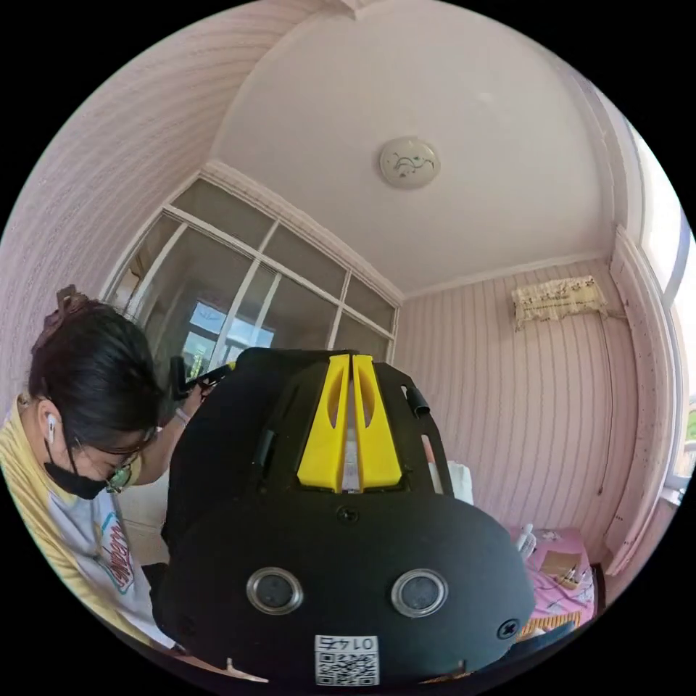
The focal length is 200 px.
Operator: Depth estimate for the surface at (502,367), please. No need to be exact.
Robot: 1.4 metres
